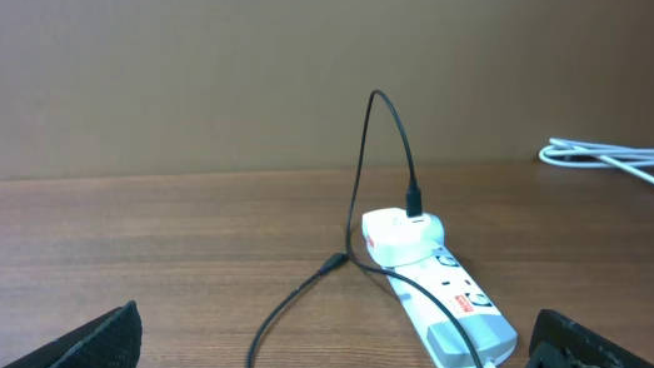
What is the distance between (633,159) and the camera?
1.919 feet

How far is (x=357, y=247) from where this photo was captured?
0.443 meters

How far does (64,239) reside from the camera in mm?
488

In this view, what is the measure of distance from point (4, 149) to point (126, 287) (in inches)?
16.42

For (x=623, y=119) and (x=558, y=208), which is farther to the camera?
(x=623, y=119)

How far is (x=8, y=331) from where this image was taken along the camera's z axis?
0.360m

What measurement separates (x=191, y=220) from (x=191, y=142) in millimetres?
162

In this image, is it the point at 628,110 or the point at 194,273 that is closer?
the point at 194,273

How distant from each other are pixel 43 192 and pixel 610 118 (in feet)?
2.824

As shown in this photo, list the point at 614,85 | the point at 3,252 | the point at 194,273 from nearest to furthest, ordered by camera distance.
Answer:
1. the point at 194,273
2. the point at 3,252
3. the point at 614,85

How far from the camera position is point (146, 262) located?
440 mm

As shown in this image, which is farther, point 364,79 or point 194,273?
point 364,79

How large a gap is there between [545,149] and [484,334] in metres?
0.413

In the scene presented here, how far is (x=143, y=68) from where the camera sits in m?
0.578

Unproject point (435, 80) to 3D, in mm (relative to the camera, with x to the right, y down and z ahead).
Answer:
(156, -148, 576)

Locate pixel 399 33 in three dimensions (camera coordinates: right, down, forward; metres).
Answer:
(0.099, -0.206, 0.548)

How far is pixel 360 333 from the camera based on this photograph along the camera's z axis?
0.333 meters

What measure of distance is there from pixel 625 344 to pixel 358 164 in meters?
0.399

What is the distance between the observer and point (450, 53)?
55.8 cm

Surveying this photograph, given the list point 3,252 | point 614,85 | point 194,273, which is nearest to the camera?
point 194,273

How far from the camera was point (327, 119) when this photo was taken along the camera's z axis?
60.6 centimetres

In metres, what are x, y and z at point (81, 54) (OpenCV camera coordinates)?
(-0.344, -0.182, 0.571)

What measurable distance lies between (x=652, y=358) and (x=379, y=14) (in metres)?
0.464
